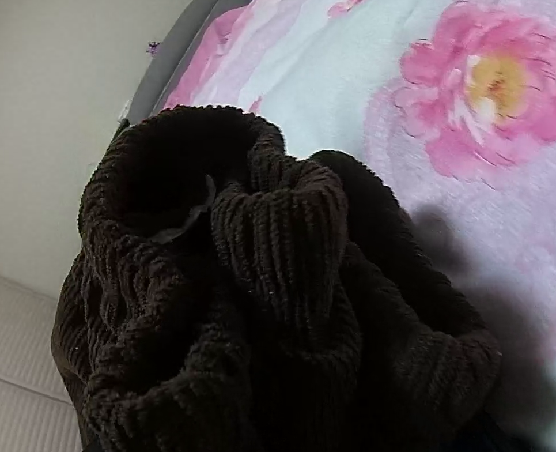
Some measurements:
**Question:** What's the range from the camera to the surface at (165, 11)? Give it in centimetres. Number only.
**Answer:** 179.9

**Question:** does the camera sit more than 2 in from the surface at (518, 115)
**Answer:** yes

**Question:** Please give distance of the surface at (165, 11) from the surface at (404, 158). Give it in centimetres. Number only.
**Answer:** 224.6

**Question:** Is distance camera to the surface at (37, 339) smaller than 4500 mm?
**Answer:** yes

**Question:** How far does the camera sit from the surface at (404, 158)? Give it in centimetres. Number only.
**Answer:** 12.8

